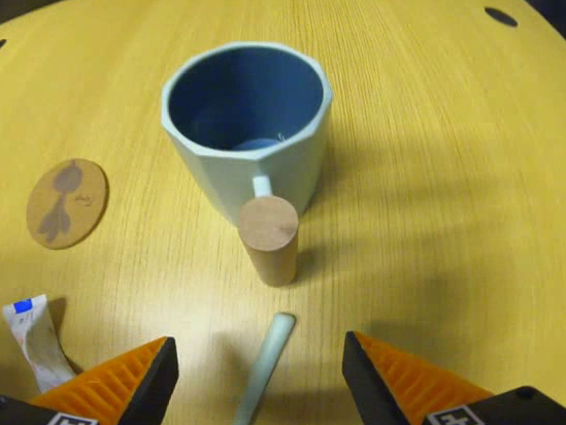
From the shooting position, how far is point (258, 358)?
165mm

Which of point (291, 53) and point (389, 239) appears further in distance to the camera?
point (389, 239)

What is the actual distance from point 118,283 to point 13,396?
0.492 feet

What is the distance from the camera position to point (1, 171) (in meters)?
0.223

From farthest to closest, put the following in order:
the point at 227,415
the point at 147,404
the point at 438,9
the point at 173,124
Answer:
1. the point at 438,9
2. the point at 227,415
3. the point at 173,124
4. the point at 147,404

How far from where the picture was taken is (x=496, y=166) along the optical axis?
0.680 ft

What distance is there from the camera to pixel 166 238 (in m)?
0.200

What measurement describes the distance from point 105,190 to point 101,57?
19.3 centimetres

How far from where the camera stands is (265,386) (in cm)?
15.8

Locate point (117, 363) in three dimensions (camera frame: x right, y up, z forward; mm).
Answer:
(-65, -70, 109)

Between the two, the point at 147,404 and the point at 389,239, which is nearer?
the point at 147,404

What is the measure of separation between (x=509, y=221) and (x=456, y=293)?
0.073 meters

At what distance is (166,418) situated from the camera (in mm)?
152

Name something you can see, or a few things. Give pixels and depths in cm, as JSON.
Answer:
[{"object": "round brown coaster", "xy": [66, 202], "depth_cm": 20.8}, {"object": "toothpaste tube", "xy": [38, 338], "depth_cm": 15.4}, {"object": "pale blue cup", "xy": [246, 124], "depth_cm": 20.1}, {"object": "yellow wood-grain bench", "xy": [474, 218], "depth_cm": 19.3}, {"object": "toothbrush", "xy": [248, 403], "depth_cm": 15.2}]

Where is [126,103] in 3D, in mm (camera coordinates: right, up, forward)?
(-132, 105, 245)

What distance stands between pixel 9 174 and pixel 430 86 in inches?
14.92

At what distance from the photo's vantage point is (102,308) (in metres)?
0.181

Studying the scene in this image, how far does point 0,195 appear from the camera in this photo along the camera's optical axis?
0.213 m
